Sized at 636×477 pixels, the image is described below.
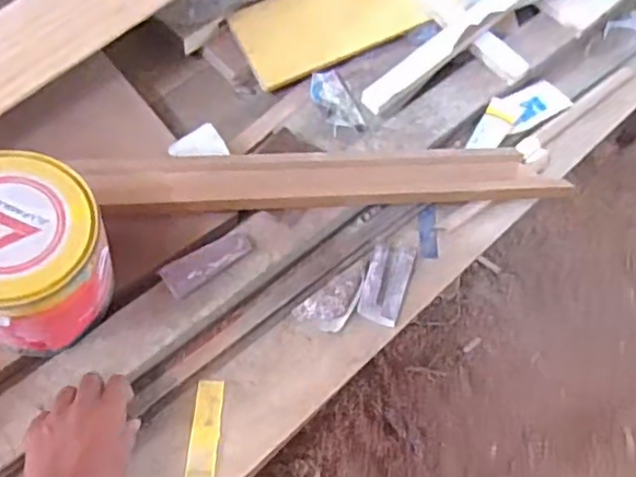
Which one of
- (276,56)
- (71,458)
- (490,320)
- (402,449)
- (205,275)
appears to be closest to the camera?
(71,458)

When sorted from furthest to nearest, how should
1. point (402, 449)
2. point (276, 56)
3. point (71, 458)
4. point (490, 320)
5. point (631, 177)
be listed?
point (631, 177) → point (490, 320) → point (402, 449) → point (276, 56) → point (71, 458)

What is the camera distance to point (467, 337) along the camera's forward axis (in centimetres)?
154.4

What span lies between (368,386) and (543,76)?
2.599 ft

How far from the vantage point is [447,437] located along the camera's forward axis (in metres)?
1.44

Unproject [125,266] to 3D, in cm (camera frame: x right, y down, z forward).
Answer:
(-21.1, 3.1, 72.8)

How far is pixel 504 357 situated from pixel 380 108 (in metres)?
0.89

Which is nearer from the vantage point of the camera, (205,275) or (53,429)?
(53,429)

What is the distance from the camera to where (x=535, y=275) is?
1632 millimetres

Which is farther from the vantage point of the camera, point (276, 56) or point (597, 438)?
point (597, 438)

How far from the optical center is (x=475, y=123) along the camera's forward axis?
34.45 inches

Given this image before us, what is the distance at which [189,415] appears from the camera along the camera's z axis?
69.9cm

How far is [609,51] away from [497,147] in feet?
0.94

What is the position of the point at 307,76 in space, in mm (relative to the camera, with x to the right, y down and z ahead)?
(-15, -222, 916)

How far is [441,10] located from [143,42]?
415 millimetres

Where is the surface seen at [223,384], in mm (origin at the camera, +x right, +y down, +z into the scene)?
(-102, 159, 719)

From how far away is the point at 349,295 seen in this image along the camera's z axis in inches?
30.26

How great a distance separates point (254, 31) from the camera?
2.957 feet

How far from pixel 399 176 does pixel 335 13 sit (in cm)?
28.3

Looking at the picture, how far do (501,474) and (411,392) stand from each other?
257mm

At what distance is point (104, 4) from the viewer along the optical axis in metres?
0.80

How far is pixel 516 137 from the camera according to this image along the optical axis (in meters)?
0.89

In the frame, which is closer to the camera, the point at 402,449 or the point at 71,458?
the point at 71,458
